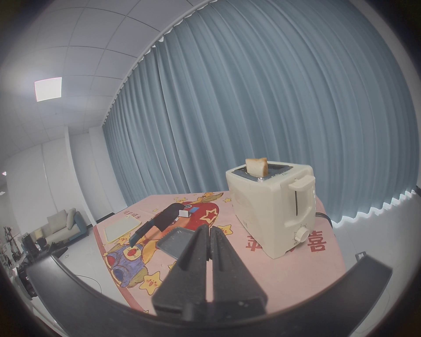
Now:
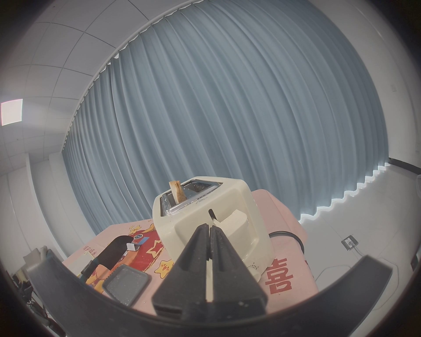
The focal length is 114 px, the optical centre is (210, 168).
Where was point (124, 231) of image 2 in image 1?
[169, 201]
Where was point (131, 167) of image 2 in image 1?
[175, 146]
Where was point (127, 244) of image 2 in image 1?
[180, 211]
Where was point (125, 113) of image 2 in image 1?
[174, 96]
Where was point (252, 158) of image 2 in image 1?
[293, 154]
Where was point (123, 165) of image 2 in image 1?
[167, 144]
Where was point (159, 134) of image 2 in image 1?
[206, 118]
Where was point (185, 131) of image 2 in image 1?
[233, 119]
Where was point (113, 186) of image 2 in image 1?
[154, 161]
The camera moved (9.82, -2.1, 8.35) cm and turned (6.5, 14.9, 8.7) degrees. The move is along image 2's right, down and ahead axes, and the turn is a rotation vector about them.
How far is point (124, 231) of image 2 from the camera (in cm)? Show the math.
In image 1: (169, 201)
Lens distortion: too large to triangulate
Estimated depth ≈ 50.7 cm
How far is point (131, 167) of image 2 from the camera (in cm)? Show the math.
In image 1: (175, 146)
Lens distortion: too large to triangulate
Estimated depth ≈ 112.5 cm
